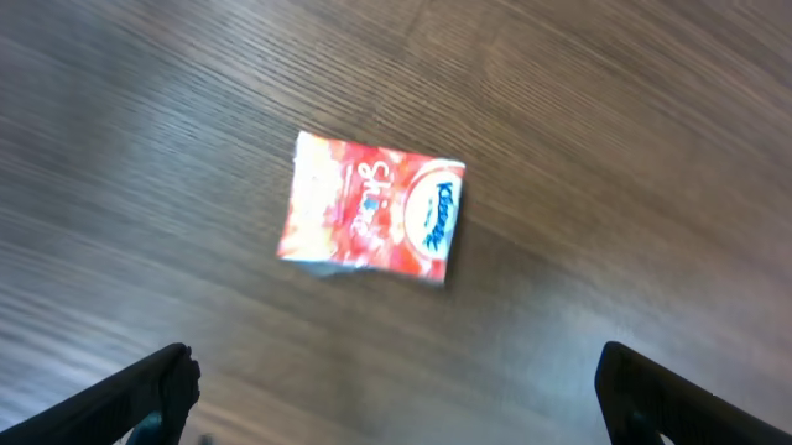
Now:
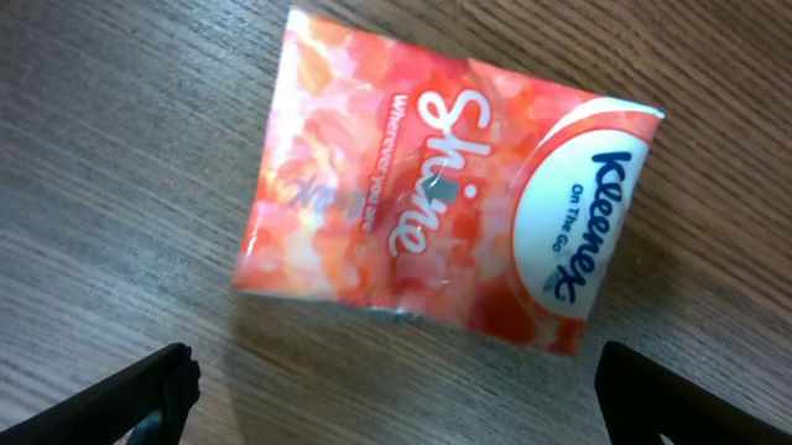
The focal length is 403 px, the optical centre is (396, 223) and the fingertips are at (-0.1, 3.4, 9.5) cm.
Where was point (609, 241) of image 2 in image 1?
[450, 222]
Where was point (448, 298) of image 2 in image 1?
[380, 253]
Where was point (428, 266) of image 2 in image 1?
[369, 239]
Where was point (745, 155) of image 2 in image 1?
[525, 181]
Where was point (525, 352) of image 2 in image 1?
[418, 281]
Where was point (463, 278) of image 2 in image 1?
[385, 243]
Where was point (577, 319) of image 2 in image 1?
[440, 258]
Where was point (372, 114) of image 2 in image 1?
[338, 174]
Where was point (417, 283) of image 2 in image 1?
[365, 248]
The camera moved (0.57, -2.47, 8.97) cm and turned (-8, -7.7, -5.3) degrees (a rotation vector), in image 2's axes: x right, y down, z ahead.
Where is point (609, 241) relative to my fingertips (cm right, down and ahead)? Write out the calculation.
Same point in image 1: (450, 222)
Lens distortion: small
Corrected for the turn = (450, 222) rotated by (8, 7.7, 5.3) degrees = (510, 172)
Parallax in x = 510 - 609 = -99 px
Pixels from centre = 510 - 396 = 114 px
Depth = (focal length * move right - pixels from centre * move ahead) / parallax = (403 * 0.57 - 114 * 8.97) / (-99) = (229.71 - 1022.58) / (-99) = -792.87 / (-99) = 8.0 cm
Right of the camera = (x - centre x) * depth / focal length = (609 - 396) * 8.0 / 403 = 4.2 cm
Down from the camera = (y - centre y) * depth / focal length = (241 - 223) * 8.0 / 403 = 0.4 cm
From the fingertips = (right, down, depth) - fingertips = (4.2, 0.4, 8.0) - (-0.1, 3.4, 9.5) = (4.3, -3.0, -1.5) cm
Between the fingers? no
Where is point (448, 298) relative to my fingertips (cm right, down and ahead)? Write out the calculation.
Same point in image 1: (380, 253)
Lens distortion: small
Corrected for the turn = (380, 253) rotated by (8, 7.7, 5.3) degrees = (434, 198)
Parallax in y = 198 - 298 = -100 px
Pixels from centre = 198 - 223 = -25 px
Depth = (focal length * move down - pixels from centre * move ahead) / parallax = (403 * (-2.47) - (-25) * 8.97) / (-100) = (-995.41 - (-224.25)) / (-100) = -771.16 / (-100) = 7.7 cm
Right of the camera = (x - centre x) * depth / focal length = (448 - 396) * 7.7 / 403 = 1.0 cm
Down from the camera = (y - centre y) * depth / focal length = (298 - 223) * 7.7 / 403 = 1.4 cm
From the fingertips = (right, down, depth) - fingertips = (1.0, 1.4, 7.7) - (-0.1, 3.4, 9.5) = (1.1, -2.0, -1.8) cm
Between the fingers? no
